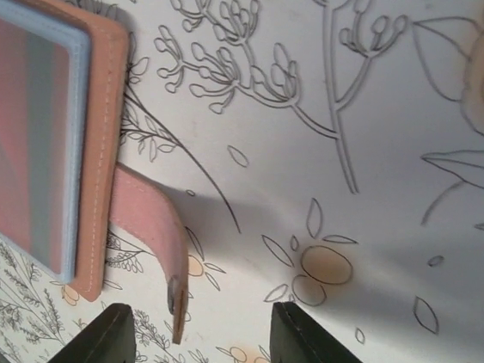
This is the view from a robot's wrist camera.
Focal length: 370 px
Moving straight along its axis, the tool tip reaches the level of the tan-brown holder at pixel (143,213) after 3.0cm.
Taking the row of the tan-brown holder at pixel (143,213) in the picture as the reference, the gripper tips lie below it.
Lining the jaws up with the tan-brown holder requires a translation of 2.0cm left and 1.5cm up.
